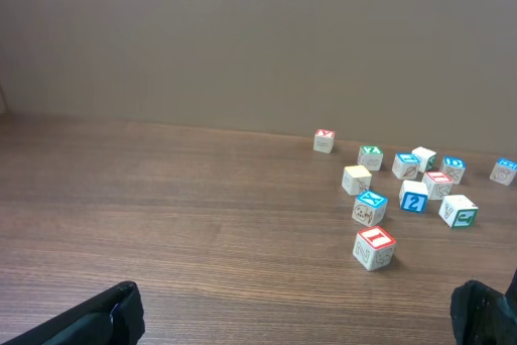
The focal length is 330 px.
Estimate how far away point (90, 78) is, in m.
0.573
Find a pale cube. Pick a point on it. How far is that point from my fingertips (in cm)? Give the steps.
Where the fingertips would meet: at (299, 298), depth ≈ 9.5 cm
Pale cube: at (375, 243), depth ≈ 33.0 cm
Forward = object depth − fingertip depth = 33.0 − 9.5 = 23.5 cm
Right of the fingertips ≈ 7.4 cm
Down from the fingertips ≈ 2.7 cm
Total distance = √(forward² + right² + down²) = √(23.5² + 7.4² + 2.7²) = 24.8 cm
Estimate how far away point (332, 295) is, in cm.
30.7
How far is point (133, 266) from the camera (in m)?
0.312
